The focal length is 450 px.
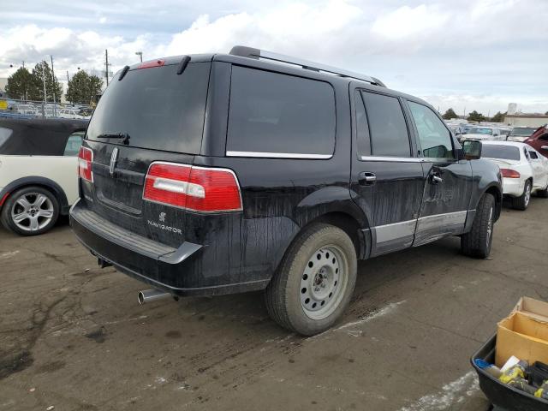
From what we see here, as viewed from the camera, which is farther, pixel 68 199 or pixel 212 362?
pixel 68 199

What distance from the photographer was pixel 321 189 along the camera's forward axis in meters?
3.20

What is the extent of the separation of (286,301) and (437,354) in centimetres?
120

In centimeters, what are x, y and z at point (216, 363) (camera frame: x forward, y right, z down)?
(307, -40, 109)

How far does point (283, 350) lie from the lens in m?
3.26

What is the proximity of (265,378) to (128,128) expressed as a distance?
1970 millimetres

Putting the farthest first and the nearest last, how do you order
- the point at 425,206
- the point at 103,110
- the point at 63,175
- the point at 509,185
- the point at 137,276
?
the point at 509,185, the point at 63,175, the point at 425,206, the point at 103,110, the point at 137,276

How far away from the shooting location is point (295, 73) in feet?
10.6

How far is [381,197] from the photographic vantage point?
377cm

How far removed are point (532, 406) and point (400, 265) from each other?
126 inches

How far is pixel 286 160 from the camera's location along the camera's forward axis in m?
3.00

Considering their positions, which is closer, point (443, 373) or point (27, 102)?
point (443, 373)

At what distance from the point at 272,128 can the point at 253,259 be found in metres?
0.88

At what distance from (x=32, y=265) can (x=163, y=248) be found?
283 cm

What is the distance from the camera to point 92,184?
354 cm

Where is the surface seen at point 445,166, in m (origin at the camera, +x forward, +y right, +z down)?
(4.64, 1.79, -0.41)

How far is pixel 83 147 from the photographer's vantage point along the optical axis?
369cm

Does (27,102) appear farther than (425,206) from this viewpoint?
Yes

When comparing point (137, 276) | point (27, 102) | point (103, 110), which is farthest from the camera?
point (27, 102)

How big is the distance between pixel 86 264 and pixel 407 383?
3.65 metres

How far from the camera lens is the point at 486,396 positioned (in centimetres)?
251

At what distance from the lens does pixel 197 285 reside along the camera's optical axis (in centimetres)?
269

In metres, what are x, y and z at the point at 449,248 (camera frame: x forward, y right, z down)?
(6.17, 2.44, 0.60)
